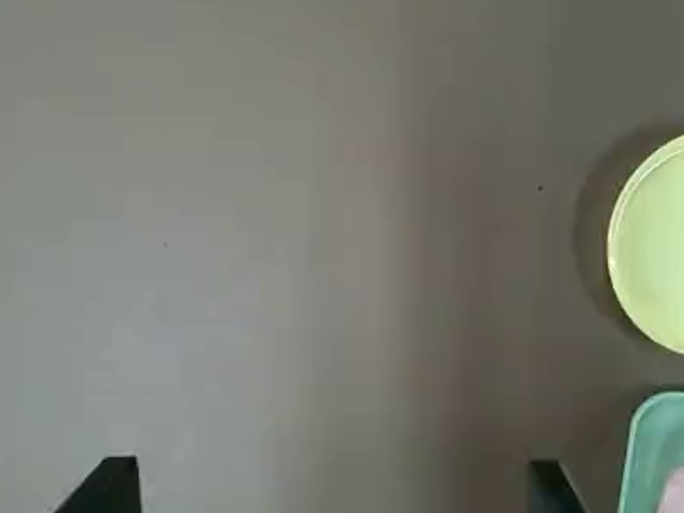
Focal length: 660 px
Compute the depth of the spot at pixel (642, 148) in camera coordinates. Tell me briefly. About 51.6 cm.
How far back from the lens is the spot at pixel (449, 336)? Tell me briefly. 53.2 cm.
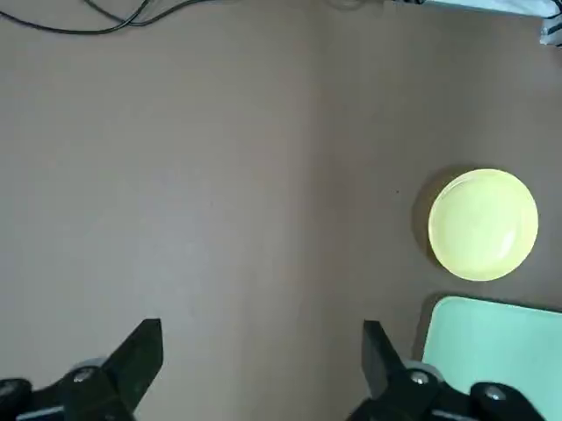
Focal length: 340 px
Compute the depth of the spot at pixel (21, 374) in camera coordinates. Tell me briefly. About 56.0 cm.
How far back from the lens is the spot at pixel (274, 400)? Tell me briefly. 58.2 cm.
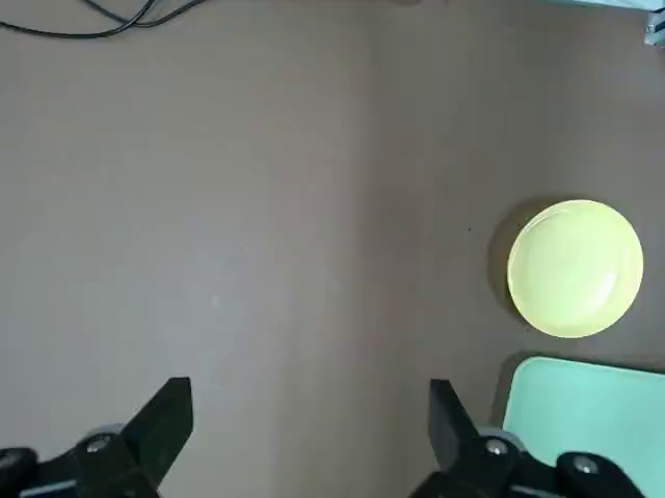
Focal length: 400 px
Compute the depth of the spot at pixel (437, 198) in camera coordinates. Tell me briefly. About 53.0 cm.
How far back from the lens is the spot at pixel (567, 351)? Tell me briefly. 55.9 cm.
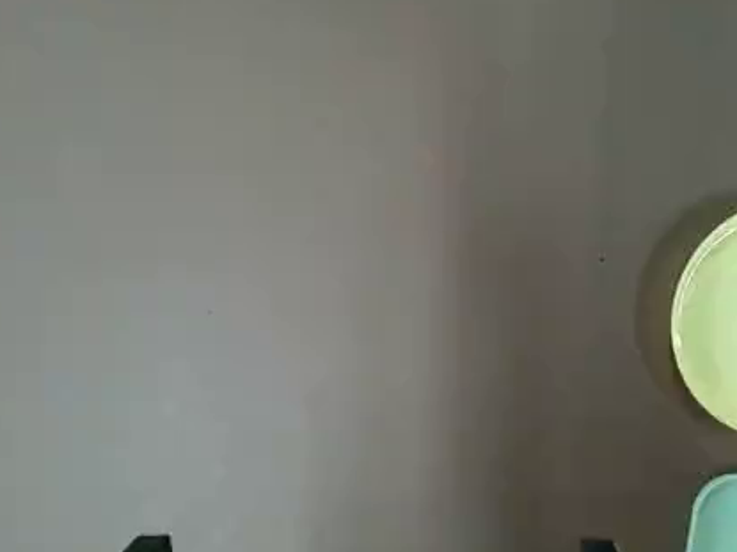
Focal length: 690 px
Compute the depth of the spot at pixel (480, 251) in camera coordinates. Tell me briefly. About 52.1 cm.
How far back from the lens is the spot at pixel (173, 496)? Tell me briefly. 53.3 cm.
